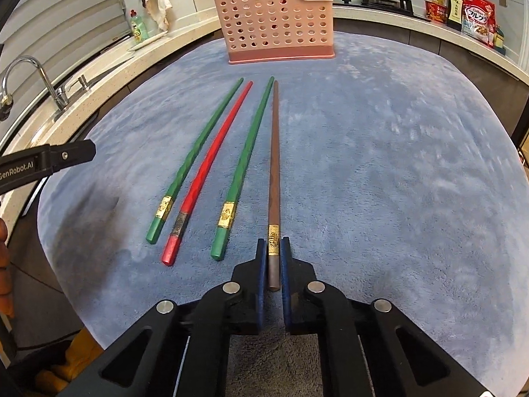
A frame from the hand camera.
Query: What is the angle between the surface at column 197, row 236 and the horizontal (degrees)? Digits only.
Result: 0
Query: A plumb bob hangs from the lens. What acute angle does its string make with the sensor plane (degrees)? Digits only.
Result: 55
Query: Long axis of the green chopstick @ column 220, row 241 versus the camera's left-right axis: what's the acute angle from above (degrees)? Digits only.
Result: 76
